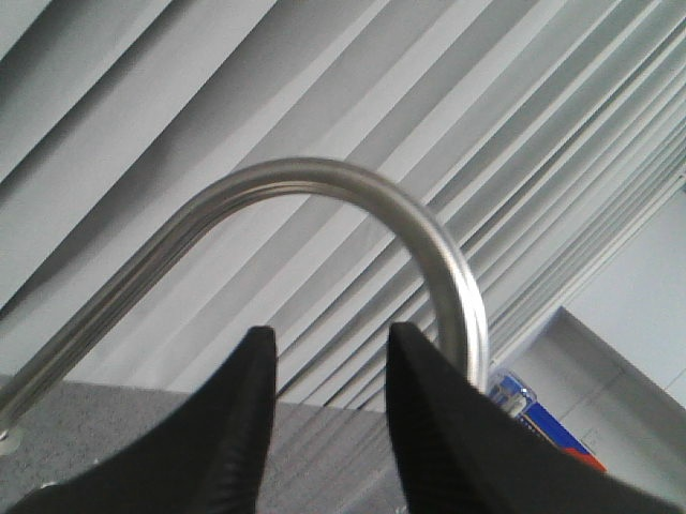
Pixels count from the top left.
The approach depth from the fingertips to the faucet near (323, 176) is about 7.1 inches.
